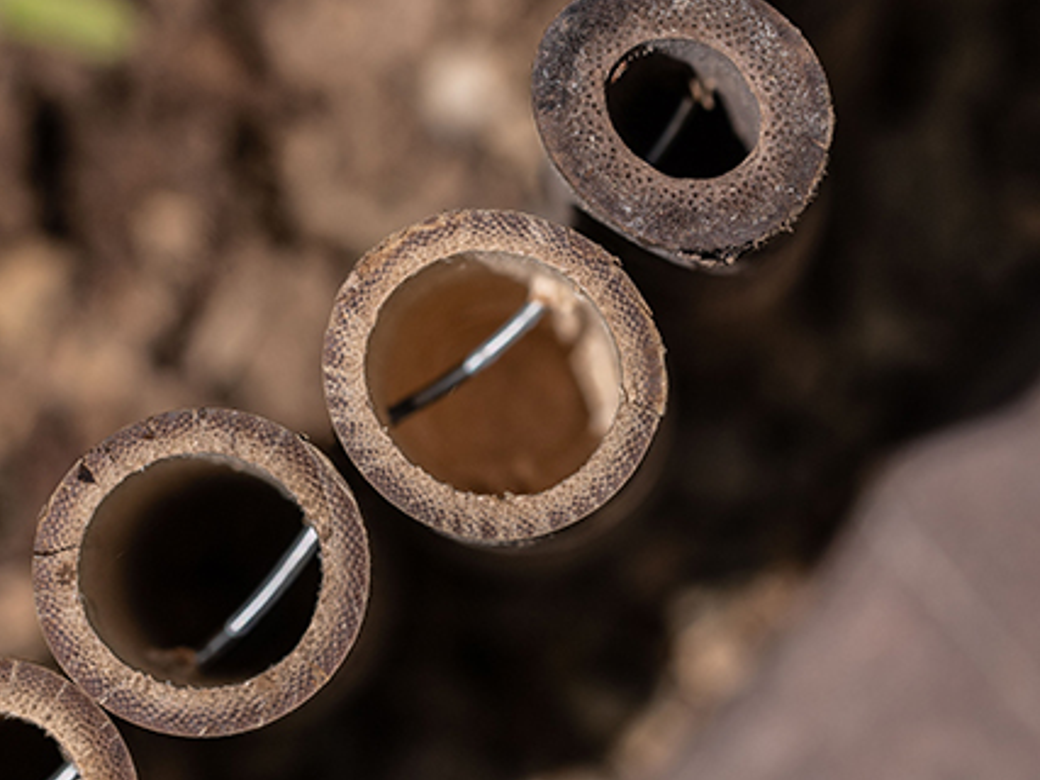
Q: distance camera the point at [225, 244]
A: Depth: 0.279 meters.
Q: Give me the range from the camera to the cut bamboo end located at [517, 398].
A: It's about 0.223 meters away.
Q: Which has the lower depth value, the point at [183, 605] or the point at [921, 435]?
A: The point at [183, 605] is closest.
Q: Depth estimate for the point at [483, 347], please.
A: The camera is 0.220 meters from the point at [483, 347].
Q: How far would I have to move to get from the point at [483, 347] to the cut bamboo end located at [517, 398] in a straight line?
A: Around 0.006 meters.
